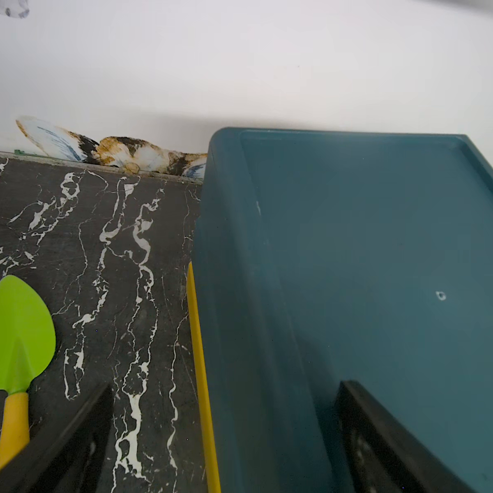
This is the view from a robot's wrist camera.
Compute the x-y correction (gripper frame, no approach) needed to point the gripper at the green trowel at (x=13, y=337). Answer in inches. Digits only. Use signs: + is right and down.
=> [-8.2, 4.5]
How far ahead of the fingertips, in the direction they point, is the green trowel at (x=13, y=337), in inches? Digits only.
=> 5.5
